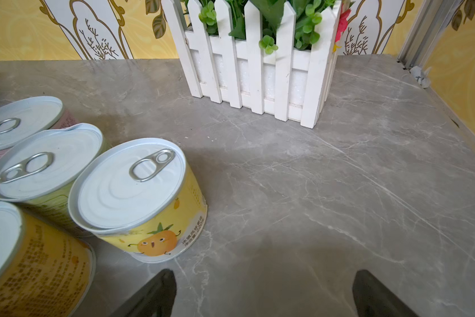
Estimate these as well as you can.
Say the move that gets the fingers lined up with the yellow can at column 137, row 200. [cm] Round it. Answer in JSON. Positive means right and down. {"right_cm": -8, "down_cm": -1}
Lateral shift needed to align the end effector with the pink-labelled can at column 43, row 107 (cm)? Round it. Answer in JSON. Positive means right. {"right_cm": -22}
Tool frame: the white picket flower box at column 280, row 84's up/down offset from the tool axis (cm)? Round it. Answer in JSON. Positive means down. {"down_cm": -7}
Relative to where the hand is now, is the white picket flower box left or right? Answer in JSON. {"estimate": "right"}
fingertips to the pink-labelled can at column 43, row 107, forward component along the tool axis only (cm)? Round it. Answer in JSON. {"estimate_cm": 14}
